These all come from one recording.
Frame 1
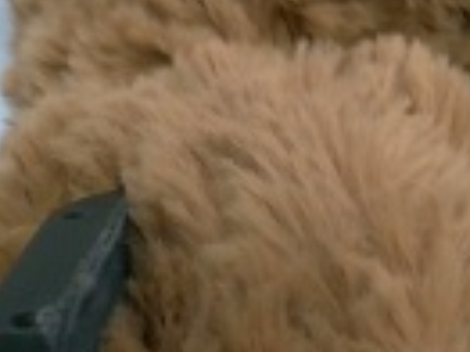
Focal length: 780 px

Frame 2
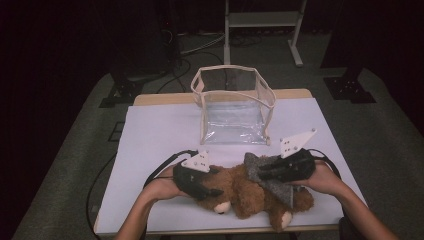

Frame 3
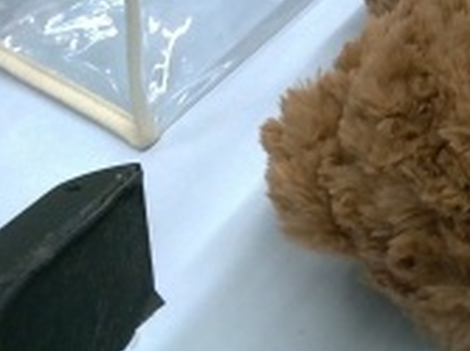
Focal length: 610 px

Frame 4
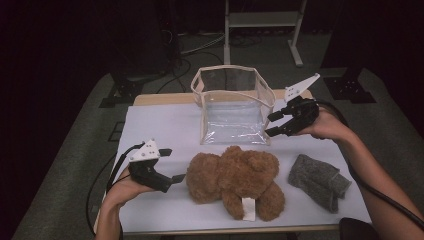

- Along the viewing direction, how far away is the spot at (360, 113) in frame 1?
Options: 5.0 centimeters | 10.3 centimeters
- 10.3 centimeters
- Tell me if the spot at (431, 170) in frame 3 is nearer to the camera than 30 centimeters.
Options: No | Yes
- Yes
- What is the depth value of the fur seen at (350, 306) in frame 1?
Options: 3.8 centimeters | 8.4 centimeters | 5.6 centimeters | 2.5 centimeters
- 8.4 centimeters
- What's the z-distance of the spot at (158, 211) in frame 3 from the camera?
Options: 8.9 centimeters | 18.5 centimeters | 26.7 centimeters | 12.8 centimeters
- 26.7 centimeters
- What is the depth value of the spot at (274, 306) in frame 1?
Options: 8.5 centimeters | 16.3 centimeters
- 8.5 centimeters
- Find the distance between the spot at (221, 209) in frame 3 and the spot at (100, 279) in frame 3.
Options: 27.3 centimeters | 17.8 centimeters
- 17.8 centimeters
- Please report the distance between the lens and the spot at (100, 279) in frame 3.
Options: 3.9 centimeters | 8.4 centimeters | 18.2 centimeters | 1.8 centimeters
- 8.4 centimeters
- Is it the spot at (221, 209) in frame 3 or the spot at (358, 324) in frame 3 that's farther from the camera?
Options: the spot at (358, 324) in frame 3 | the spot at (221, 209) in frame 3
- the spot at (221, 209) in frame 3
